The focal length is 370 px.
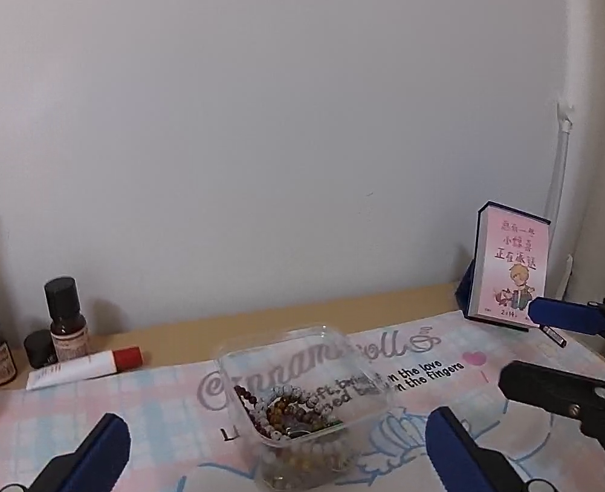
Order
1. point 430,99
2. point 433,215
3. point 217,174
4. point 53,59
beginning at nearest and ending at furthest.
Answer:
point 53,59, point 217,174, point 430,99, point 433,215

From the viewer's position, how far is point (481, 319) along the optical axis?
454 millimetres

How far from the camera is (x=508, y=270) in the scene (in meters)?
0.438

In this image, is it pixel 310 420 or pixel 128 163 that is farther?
pixel 128 163

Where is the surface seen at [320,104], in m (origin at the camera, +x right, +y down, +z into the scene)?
(0.021, -0.161, 0.400)

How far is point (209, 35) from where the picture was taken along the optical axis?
32.0cm

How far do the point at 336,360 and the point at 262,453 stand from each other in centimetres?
14.7

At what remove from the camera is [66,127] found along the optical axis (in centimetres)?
28.3

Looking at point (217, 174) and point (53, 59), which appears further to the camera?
point (217, 174)

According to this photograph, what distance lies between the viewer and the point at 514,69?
0.531 m

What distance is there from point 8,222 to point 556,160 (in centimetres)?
92.8

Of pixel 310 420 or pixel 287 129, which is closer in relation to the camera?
pixel 310 420

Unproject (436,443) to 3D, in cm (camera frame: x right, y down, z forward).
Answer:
(4.1, 5.7, 9.5)

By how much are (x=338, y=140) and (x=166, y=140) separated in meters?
0.194

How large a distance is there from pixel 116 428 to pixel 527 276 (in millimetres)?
498

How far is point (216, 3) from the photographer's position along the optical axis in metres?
0.310

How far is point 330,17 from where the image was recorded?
1.213ft

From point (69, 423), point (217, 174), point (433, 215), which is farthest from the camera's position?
point (433, 215)

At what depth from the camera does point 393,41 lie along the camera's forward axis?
0.415 m

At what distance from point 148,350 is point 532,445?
378mm

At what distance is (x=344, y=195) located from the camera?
17.86 inches

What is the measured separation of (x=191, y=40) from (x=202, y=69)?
3.4 centimetres

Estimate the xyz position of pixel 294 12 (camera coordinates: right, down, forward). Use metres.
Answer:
(-0.004, -0.258, 0.349)
